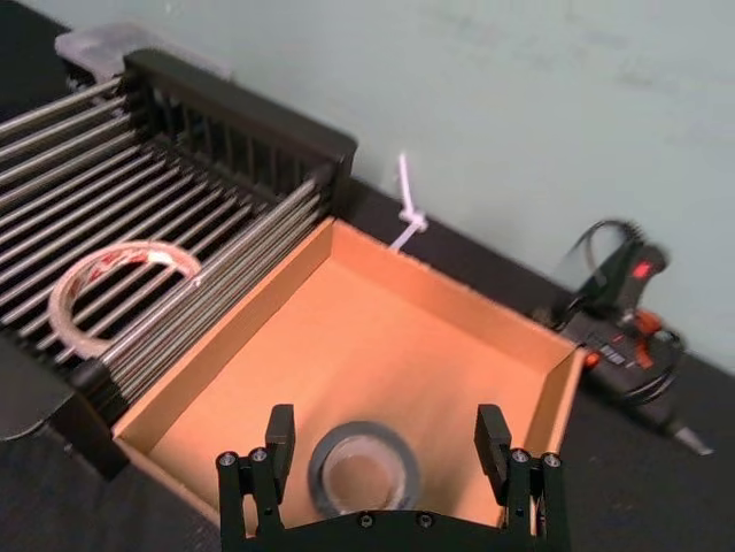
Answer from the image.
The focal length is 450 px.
Q1. Tell me which of the spot at pixel (48, 222) and the silver tape at pixel (362, 469) is more distant from the lens. Return JSON.
A1. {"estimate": "spot at pixel (48, 222)"}

Q2. Tell me which of the spot at pixel (268, 506) and the spot at pixel (55, 520) is more distant from the lens. Return JSON.
A2. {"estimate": "spot at pixel (55, 520)"}

Q3. Tell me which of the spot at pixel (699, 73) and the spot at pixel (647, 168) is more distant from the lens. Return JSON.
A3. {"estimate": "spot at pixel (647, 168)"}

Q4. Depth reading at the spot at pixel (592, 472), in inches? Return JSON.
A4. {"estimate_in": 11.0}

Q5. How far away from the viewer does the spot at pixel (541, 418) sit, in inches? Return JSON.
A5. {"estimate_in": 11.1}

Q6. distance from the spot at pixel (48, 222) to the silver tape at pixel (362, 469), in inches? Return JSON.
A6. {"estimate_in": 11.7}

